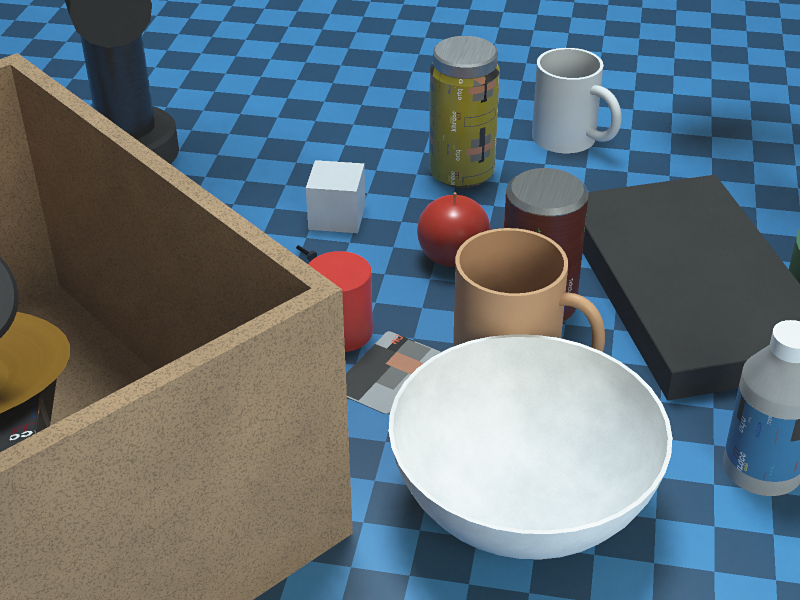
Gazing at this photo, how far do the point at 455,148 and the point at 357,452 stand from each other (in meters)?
0.365

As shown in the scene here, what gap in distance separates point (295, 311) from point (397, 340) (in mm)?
322

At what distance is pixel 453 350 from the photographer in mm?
936

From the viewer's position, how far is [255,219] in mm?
1199

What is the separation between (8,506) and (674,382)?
0.534m

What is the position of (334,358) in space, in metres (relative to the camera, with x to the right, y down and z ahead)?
(-0.041, 0.036, 0.788)

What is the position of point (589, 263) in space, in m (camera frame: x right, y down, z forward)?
(0.170, -0.033, 1.139)

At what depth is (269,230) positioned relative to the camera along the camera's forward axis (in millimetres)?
1185

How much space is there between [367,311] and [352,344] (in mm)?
31

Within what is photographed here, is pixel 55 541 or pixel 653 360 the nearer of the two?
pixel 55 541

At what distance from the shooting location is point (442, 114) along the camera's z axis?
118.9 centimetres

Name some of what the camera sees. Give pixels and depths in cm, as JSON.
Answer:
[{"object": "bowl", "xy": [529, 444], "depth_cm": 95.5}, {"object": "cube", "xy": [336, 196], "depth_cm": 115.7}]

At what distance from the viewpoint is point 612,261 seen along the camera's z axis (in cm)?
109.4

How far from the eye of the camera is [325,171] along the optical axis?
117.7 centimetres

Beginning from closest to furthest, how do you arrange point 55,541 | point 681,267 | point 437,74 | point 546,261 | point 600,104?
1. point 55,541
2. point 546,261
3. point 681,267
4. point 437,74
5. point 600,104

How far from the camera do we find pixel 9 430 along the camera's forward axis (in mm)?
808

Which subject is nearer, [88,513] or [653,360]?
[88,513]

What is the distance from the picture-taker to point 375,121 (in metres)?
1.336
